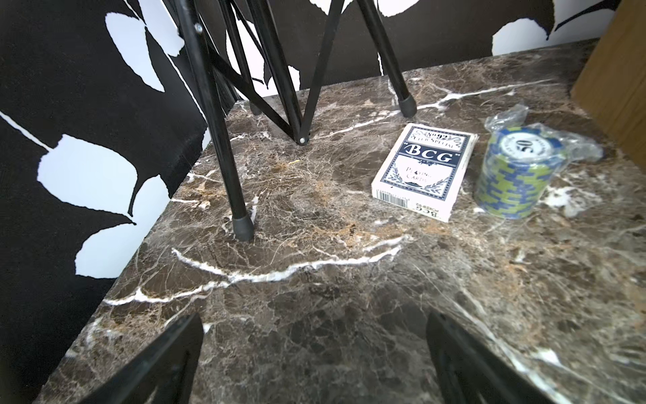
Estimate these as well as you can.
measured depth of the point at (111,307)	21.3 cm
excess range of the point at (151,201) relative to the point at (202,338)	22.7 cm
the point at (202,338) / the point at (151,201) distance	29.6 cm
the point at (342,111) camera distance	33.2 cm
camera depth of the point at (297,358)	15.2 cm
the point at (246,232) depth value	21.5 cm
